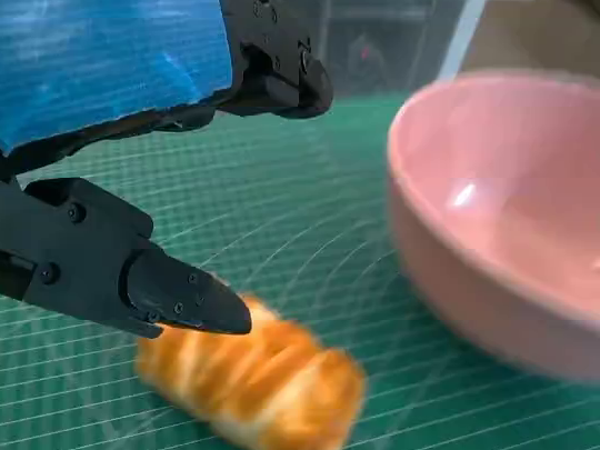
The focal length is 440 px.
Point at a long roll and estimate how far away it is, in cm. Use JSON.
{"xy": [256, 386], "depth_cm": 18.3}
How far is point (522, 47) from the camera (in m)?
2.152
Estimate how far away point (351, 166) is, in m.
0.353
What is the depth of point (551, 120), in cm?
27.1
